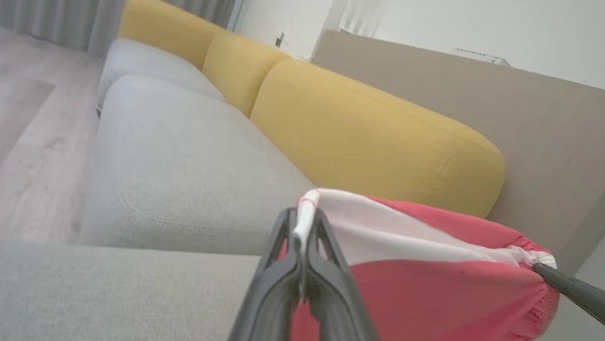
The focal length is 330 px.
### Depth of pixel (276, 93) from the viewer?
4.8 feet

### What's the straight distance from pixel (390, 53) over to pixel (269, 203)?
3.2 feet

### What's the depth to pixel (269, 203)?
2.3 feet

